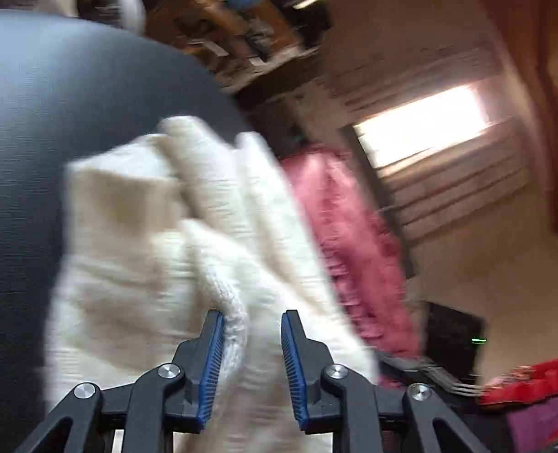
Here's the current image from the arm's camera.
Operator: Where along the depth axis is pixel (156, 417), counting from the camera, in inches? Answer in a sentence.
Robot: From the lens, pixel (156, 417) is about 2.2in away.
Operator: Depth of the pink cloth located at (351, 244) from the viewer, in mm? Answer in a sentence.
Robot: The distance from the camera to the pink cloth located at (351, 244) is 1055mm.
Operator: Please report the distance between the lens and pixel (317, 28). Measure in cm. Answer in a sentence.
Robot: Looking through the camera, pixel (317, 28) is about 199.2cm away.
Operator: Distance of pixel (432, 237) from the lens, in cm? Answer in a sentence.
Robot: The camera is separated from pixel (432, 237) by 308.4cm.
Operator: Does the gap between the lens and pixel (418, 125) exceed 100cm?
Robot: Yes.
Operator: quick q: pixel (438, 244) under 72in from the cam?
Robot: No.
